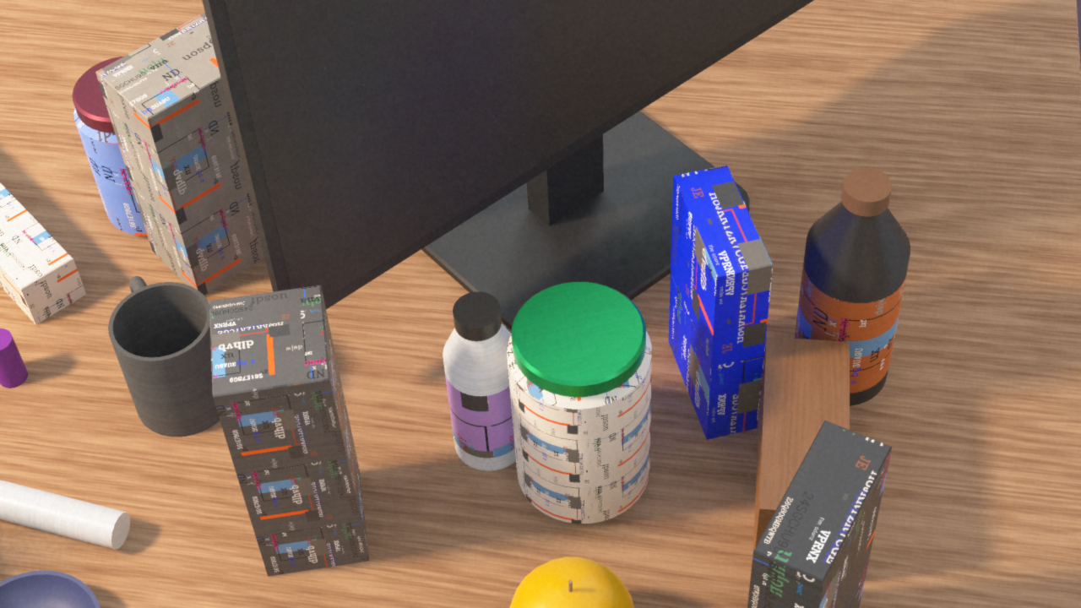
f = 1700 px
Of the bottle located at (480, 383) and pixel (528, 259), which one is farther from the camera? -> pixel (528, 259)
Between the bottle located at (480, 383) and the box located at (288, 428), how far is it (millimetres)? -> 142 mm
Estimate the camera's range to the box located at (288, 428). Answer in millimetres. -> 988 mm
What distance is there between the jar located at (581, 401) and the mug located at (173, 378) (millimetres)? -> 293 mm
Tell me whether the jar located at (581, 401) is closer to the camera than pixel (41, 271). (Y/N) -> Y
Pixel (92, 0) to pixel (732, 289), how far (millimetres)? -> 729 mm
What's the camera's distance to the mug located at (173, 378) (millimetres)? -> 1131 mm
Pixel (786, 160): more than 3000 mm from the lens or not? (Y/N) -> N
